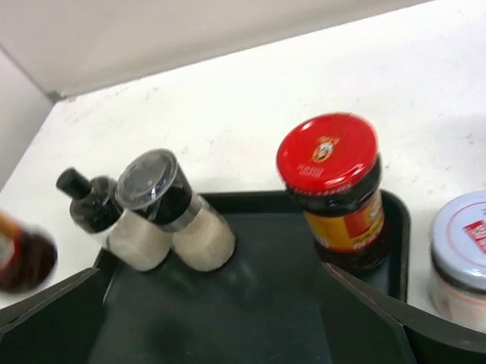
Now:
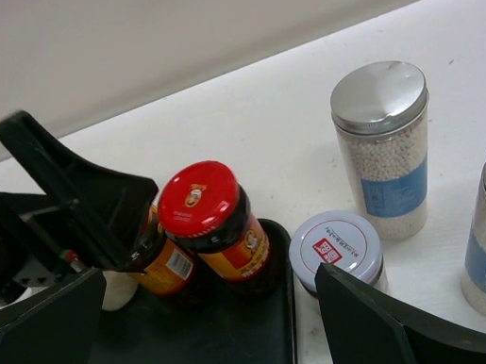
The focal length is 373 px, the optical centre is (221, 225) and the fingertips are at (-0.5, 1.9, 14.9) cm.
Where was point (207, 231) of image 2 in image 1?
[330, 192]
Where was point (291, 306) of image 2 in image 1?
[402, 289]
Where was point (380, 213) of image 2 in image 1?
out of view
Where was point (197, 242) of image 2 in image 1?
[313, 202]
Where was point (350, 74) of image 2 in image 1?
out of view
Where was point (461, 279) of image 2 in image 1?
out of view
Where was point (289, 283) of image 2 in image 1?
[403, 264]
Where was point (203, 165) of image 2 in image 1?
[339, 117]
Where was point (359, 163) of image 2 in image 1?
out of view
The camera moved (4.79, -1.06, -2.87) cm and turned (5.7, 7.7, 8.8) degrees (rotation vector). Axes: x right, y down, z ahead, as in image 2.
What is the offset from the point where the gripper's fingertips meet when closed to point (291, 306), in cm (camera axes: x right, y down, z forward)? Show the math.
Match in image 1: (402, 289)
Lens distortion: small
With the camera's turn undone = (402, 289) rotated by (-5.7, -7.7, -8.8) degrees = (356, 299)
Shift in x = 356 - 291 = 65 px
Pixels from centre = 356 - 221 = 135 px
Depth = (focal length × move right - pixels from centre × move ahead) / shift = (373 × 4.79 - 135 × (-2.87)) / 65 = (1786.67 - (-387.45)) / 65 = 2174.12 / 65 = 33.4 cm
Right of the camera = (x - centre x) × depth / focal length = (291 - 221) × 33.4 / 373 = 6.3 cm
Down from the camera = (y - centre y) × depth / focal length = (306 - 225) × 33.4 / 373 = 7.3 cm
From the fingertips = (right, down, depth) - fingertips = (6.3, 7.3, 33.4) - (-0.5, 1.9, 14.9) = (6.8, 5.4, 18.5) cm
Between the fingers? no
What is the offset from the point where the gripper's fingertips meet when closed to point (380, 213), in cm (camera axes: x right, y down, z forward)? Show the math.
Match in image 1: out of view, so can't triangulate
Depth ≈ 30.2 cm
Right of the camera = (x - centre x) × depth / focal length = (380 - 221) × 30.2 / 373 = 12.9 cm
Down from the camera = (y - centre y) × depth / focal length = (213 - 225) × 30.2 / 373 = -1.0 cm
From the fingertips = (right, down, depth) - fingertips = (12.9, -1.0, 30.2) - (-0.5, 1.9, 14.9) = (13.4, -2.9, 15.3) cm
Between the fingers? no
